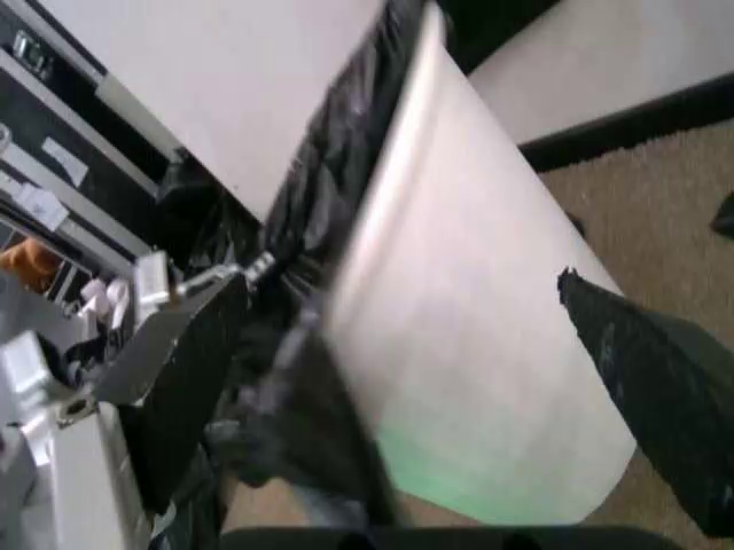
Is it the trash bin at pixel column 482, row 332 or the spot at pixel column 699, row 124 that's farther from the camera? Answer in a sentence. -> Of the trash bin at pixel column 482, row 332 and the spot at pixel column 699, row 124, the one sitting further away is the spot at pixel column 699, row 124.
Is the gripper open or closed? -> The gripper is open, with its two dark fingers spread wide apart.
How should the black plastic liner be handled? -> Pinch it gently and avoid dragging it over sharp edges, since thin plastic can tear.
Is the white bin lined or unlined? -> Lined with a black bag
